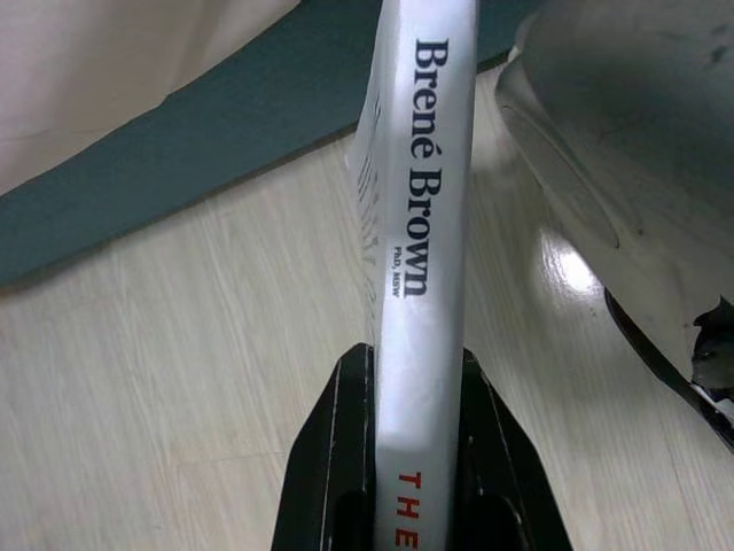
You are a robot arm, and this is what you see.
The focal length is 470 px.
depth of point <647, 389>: 0.392 metres
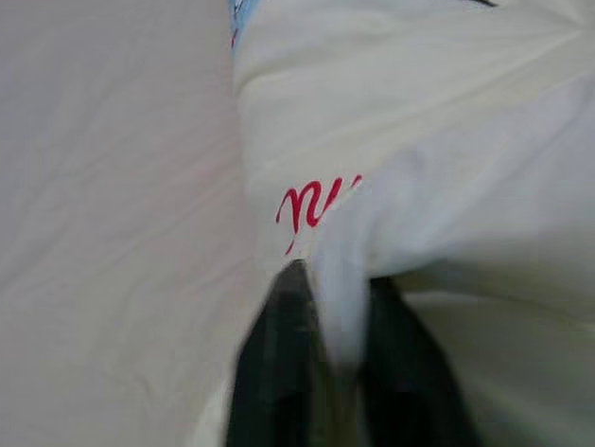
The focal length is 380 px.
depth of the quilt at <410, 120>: 0.130 metres
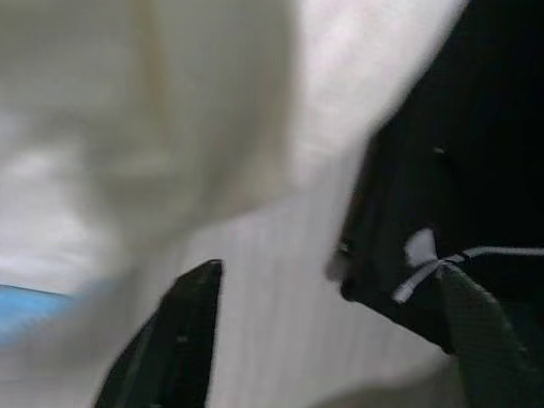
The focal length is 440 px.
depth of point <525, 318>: 0.076 metres
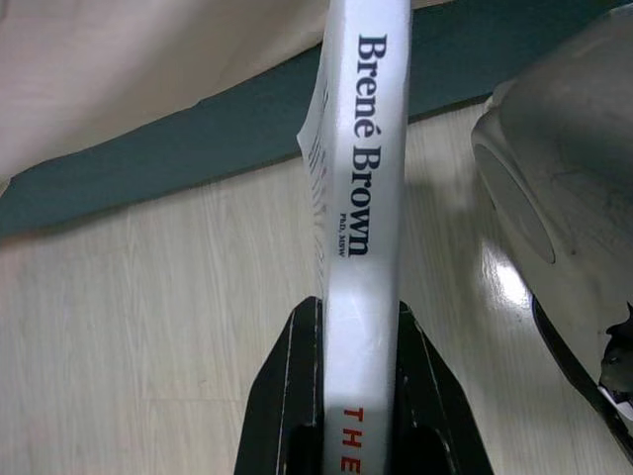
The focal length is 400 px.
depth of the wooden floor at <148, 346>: 0.607 metres
